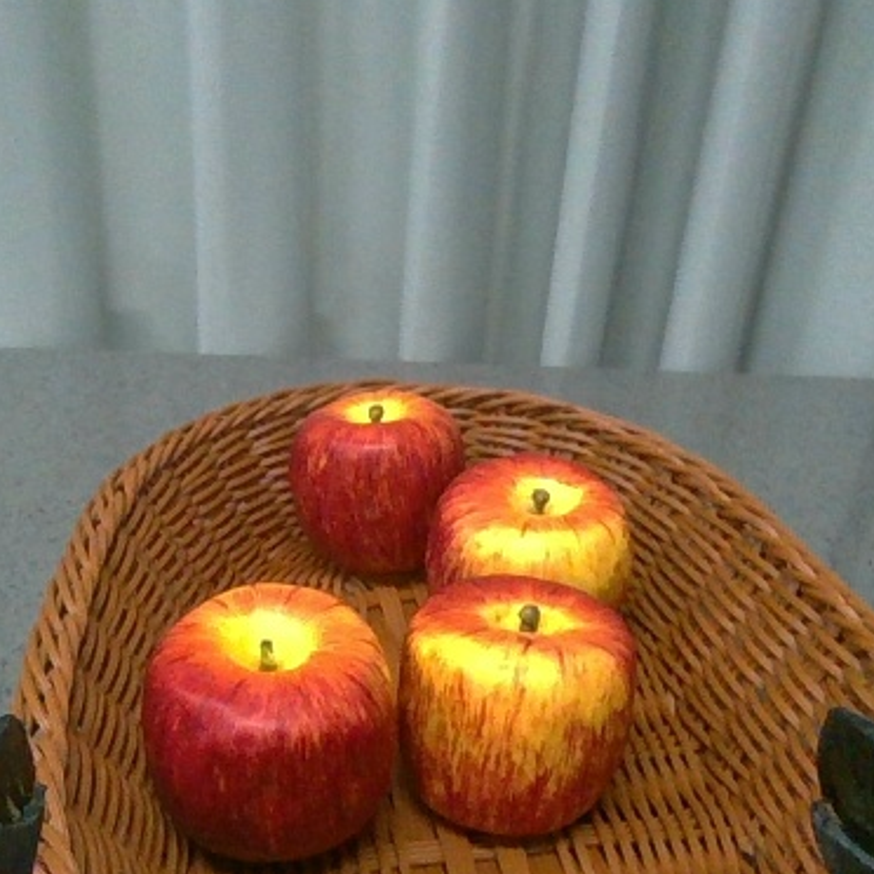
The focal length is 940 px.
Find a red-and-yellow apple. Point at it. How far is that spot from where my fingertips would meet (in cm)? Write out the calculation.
Where the fingertips would meet: at (406, 726), depth ≈ 10.2 cm
Red-and-yellow apple: at (374, 461), depth ≈ 34.3 cm
Forward = object depth − fingertip depth = 34.3 − 10.2 = 24.1 cm
Right of the fingertips ≈ 0.9 cm
Down from the fingertips ≈ -4.6 cm
Total distance = √(forward² + right² + down²) = √(24.1² + 0.9² + (-4.6)²) = 24.6 cm
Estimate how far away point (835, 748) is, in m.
0.09
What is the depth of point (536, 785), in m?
0.25
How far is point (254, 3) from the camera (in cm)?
55.6
